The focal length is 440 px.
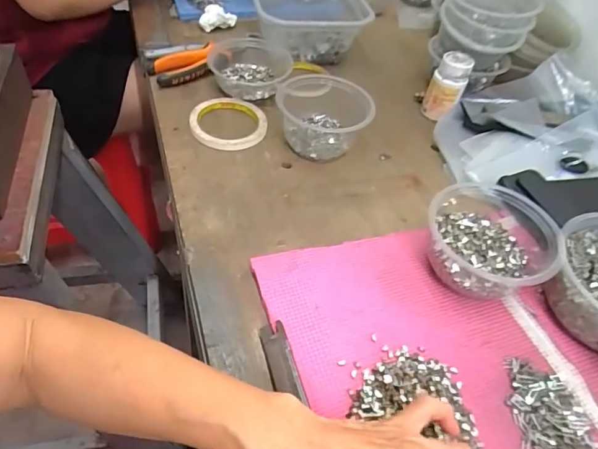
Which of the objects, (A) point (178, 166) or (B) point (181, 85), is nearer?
(A) point (178, 166)

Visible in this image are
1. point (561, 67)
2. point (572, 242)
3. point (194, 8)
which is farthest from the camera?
point (194, 8)

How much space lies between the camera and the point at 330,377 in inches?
14.24

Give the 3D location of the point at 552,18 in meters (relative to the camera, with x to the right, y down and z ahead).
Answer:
(0.346, -0.282, 0.634)

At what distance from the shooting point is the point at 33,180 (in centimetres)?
49.3

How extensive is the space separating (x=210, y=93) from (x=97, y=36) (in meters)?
0.397

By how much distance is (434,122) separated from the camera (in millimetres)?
630

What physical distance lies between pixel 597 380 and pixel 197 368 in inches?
13.26

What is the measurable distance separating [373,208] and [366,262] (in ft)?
0.271

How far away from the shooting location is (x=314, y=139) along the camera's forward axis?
547 mm

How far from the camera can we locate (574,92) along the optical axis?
647mm

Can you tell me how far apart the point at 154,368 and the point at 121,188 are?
92.5 cm

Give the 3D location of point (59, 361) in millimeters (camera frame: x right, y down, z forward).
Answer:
(-159, 91, 285)

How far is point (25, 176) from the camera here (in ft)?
1.618

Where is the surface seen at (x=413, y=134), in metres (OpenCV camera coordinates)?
(0.155, -0.122, 0.618)

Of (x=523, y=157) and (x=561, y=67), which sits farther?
(x=561, y=67)

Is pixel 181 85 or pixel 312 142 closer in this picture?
pixel 312 142

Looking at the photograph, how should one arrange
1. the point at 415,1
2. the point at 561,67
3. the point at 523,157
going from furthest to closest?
the point at 415,1 → the point at 561,67 → the point at 523,157

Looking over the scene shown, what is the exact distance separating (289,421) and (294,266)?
175mm

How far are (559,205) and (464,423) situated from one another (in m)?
0.308

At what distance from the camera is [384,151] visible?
1.888ft

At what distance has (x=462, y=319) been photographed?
0.415 metres

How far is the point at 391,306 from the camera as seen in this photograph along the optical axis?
0.413 m
